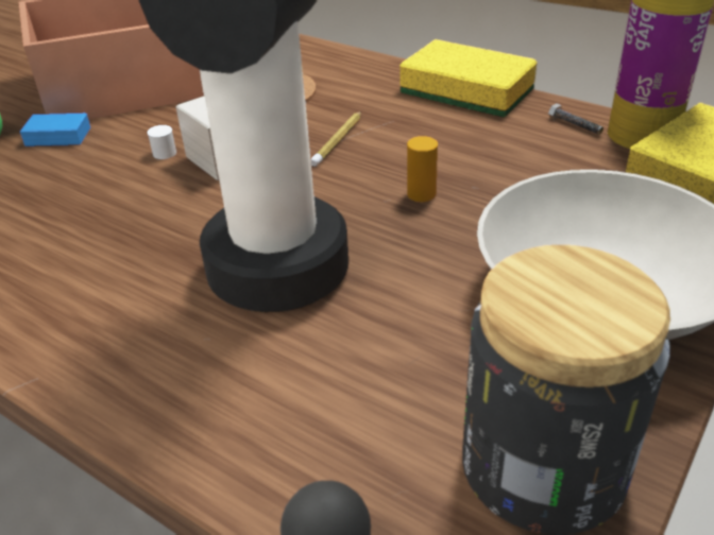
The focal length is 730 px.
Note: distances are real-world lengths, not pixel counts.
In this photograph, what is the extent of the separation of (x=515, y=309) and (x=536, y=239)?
21.5 centimetres

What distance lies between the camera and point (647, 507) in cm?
34.5

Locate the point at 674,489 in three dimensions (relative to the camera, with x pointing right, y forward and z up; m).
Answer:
(0.154, 0.352, -0.108)

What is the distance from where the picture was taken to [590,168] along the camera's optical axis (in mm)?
592

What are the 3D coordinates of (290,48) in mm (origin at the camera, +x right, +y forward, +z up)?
(-35, 394, 117)

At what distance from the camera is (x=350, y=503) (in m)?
0.313

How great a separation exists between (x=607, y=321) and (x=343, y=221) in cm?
23.7

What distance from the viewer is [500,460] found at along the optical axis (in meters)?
0.316

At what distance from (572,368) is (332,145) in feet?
1.303

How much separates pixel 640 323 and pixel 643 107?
0.365m

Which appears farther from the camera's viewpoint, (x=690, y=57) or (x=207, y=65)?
(x=690, y=57)

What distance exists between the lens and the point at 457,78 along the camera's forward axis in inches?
26.46

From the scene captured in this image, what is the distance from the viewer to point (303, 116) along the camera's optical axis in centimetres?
42.4

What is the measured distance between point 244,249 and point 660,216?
0.277 m

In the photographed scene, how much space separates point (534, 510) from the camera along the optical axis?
322mm

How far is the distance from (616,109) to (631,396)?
398 millimetres

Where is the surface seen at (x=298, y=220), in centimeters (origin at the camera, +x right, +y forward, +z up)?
(-3.6, 45.3, 2.9)

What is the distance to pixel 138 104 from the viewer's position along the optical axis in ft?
2.308

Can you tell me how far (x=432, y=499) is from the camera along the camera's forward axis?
35.4 centimetres
